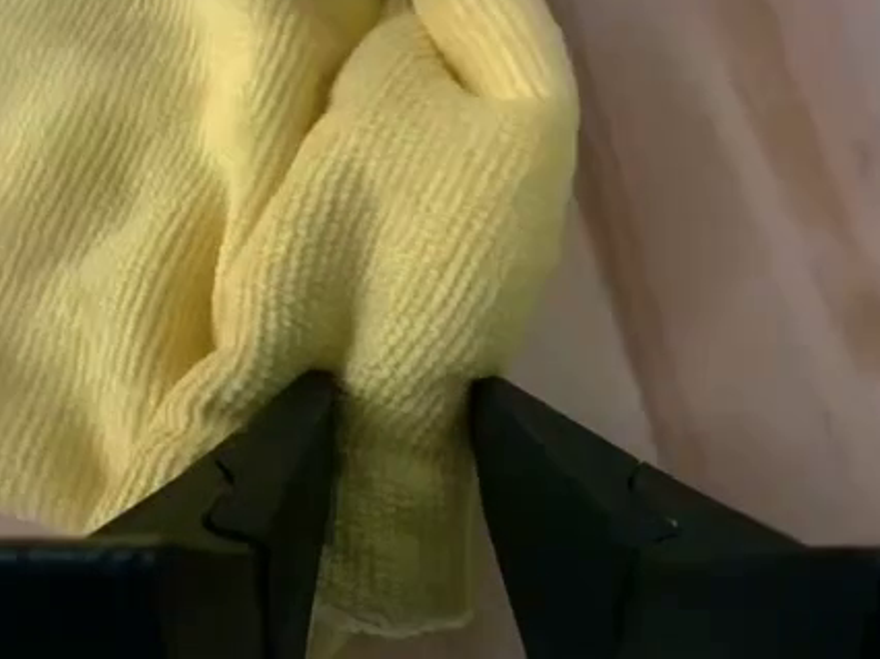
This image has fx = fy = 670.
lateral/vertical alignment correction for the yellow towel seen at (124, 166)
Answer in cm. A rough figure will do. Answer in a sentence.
The end effector points straight at the yellow towel after shifting 5 cm left and 4 cm up.
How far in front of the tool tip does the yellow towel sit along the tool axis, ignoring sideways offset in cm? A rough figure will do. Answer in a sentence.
Only counting the approach direction, the yellow towel is forward of the fingertip plane by 2 cm.
